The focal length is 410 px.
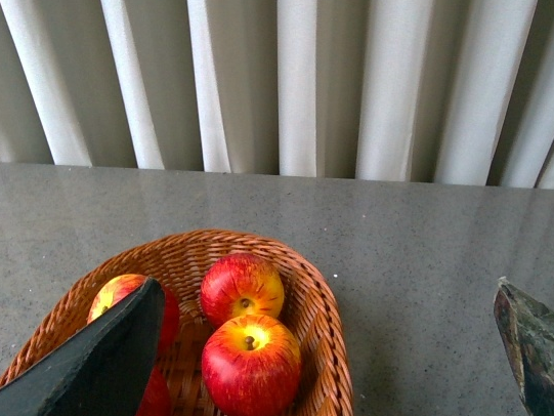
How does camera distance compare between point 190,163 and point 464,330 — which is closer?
point 464,330

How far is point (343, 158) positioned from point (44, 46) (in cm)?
49.7

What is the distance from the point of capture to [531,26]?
0.544 m

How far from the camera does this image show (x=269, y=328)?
0.296 metres

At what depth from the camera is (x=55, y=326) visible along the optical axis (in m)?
0.333

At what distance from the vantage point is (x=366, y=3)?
0.572 meters

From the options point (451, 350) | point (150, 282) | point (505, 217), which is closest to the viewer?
point (150, 282)

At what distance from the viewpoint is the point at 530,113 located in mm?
595

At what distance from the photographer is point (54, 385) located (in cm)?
6.5

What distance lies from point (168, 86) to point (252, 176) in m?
0.198

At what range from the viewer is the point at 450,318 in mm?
417

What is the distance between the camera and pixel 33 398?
63 mm

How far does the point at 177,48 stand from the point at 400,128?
1.195ft

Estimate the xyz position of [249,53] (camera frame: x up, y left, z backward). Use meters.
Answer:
(0.231, 0.041, -0.614)

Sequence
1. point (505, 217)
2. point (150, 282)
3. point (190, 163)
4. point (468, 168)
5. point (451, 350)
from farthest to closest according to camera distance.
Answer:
1. point (190, 163)
2. point (468, 168)
3. point (505, 217)
4. point (451, 350)
5. point (150, 282)

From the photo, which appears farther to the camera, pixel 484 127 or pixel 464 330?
pixel 484 127

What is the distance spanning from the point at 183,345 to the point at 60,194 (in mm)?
417

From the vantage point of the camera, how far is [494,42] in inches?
21.12

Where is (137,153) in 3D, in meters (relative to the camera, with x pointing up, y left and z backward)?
(0.095, 0.242, -0.717)

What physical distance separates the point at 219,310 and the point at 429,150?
486 mm

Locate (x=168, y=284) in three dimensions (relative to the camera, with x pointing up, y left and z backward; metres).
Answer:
(-0.078, 0.111, -0.421)

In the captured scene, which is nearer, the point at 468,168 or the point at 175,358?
the point at 175,358

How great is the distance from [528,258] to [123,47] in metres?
0.621
